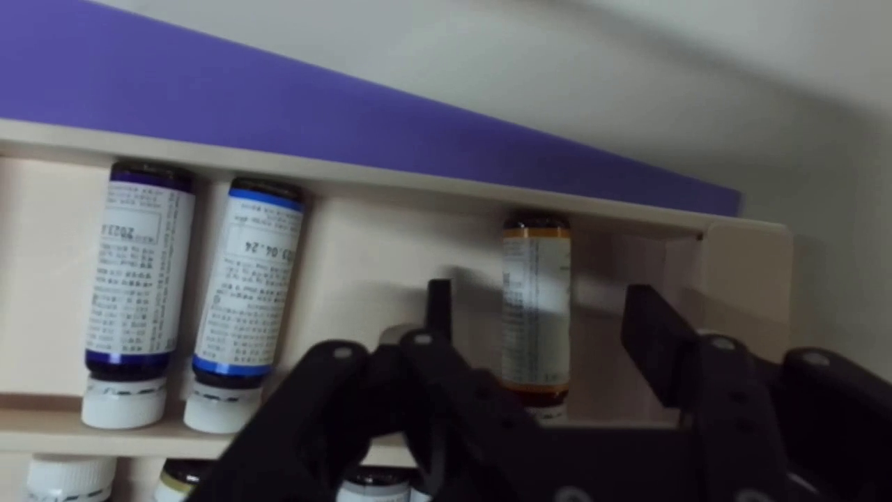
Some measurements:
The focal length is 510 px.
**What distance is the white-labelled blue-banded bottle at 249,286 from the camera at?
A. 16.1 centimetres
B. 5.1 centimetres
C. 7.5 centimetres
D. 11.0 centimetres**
A. 16.1 centimetres

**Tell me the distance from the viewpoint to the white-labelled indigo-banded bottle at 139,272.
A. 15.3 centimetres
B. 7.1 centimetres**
A. 15.3 centimetres

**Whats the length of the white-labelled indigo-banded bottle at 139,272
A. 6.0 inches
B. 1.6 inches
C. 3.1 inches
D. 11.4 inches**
C. 3.1 inches

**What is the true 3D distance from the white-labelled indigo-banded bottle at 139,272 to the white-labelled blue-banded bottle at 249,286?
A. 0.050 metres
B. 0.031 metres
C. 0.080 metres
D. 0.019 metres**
B. 0.031 metres

